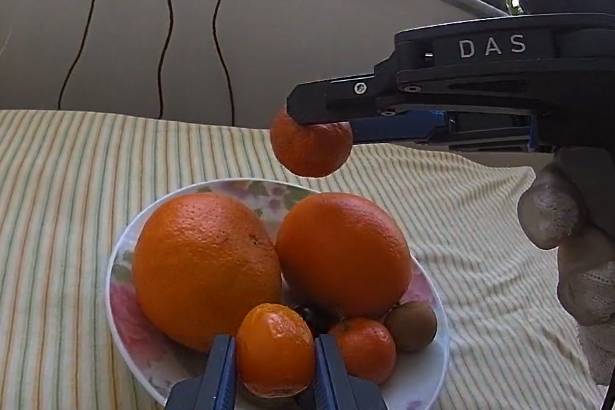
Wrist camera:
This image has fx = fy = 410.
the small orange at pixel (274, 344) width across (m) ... 0.022
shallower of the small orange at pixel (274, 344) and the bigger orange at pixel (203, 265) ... small orange
